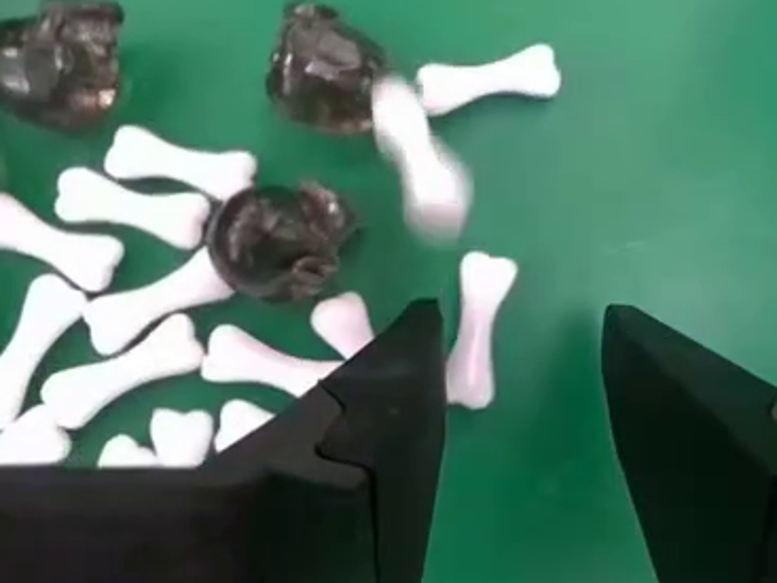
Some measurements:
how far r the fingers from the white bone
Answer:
Approximately 1.0 centimeters.
